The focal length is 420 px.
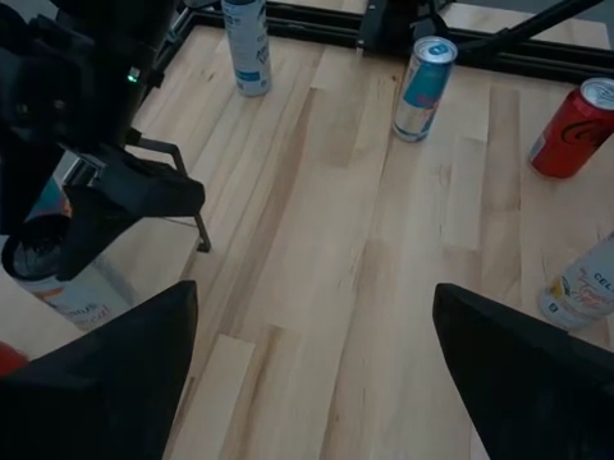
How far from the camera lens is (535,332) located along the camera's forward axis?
3.11 inches

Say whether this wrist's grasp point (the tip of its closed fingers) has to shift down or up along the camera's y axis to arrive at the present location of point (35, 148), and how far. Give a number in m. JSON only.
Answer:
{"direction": "up", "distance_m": 0.075}

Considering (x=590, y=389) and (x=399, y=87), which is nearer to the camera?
(x=590, y=389)

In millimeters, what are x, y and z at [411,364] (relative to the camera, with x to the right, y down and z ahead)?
(110, 144, 443)

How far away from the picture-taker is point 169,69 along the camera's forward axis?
69.1 centimetres

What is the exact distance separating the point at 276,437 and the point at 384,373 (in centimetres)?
12.8

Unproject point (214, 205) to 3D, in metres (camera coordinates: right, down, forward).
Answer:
(-0.123, -0.033, 0.545)

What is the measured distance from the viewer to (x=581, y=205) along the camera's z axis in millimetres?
562

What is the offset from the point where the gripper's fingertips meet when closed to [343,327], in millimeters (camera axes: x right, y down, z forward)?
(35, 89, 353)

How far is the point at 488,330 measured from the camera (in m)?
0.086

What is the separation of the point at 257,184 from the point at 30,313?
306mm

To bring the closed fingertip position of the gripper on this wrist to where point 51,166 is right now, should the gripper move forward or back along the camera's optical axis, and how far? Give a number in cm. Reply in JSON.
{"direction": "forward", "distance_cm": 17.7}

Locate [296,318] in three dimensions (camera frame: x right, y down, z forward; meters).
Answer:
(-0.013, 0.100, 0.466)

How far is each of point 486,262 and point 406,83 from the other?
252 mm

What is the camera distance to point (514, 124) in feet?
2.099

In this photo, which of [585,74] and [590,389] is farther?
[585,74]

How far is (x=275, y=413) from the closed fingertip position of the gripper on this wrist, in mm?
347

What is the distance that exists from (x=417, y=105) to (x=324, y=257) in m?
0.242

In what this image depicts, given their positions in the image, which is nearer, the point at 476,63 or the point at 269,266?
the point at 269,266

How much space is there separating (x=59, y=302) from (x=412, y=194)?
1.417ft

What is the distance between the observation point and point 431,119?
0.590 m

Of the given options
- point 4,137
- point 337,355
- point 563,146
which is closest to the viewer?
point 4,137

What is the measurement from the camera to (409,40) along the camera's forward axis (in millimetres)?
692

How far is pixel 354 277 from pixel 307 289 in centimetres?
5.8

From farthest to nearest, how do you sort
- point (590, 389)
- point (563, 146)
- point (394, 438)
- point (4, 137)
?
1. point (563, 146)
2. point (394, 438)
3. point (4, 137)
4. point (590, 389)

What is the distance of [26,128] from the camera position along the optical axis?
206 millimetres

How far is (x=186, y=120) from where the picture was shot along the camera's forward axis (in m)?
0.628
